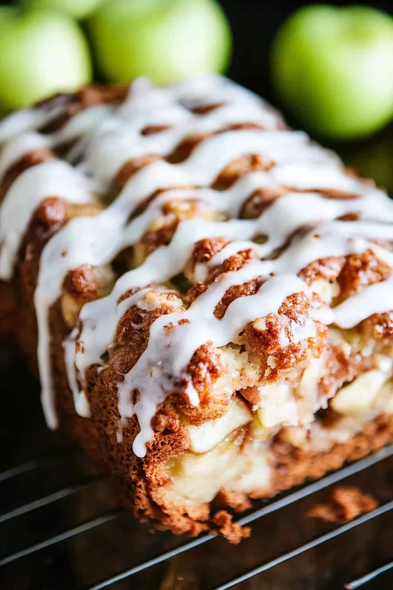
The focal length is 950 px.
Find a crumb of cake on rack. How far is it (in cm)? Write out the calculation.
Pixel: (344, 505)
Edge pixels: (307, 515), (375, 498)
Size in the image = sqrt((375 - 307)^2 + (515 - 498)^2) = 70 px
Real size ≈ 2.3 cm
Distance from the camera = focal length * real size / size in the image = 950 * 2.3 / 70 = 31.2 cm
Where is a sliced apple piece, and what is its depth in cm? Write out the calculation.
Pixel: (219, 427)
Edge pixels: (190, 447), (247, 407)
Size in the image = sqrt((247 - 190)^2 + (447 - 407)^2) = 70 px
Real size ≈ 2.0 cm
Distance from the camera = focal length * real size / size in the image = 950 * 2.0 / 70 = 27.1 cm
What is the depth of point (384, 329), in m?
0.280
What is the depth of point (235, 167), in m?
0.329
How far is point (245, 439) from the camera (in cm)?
28.5
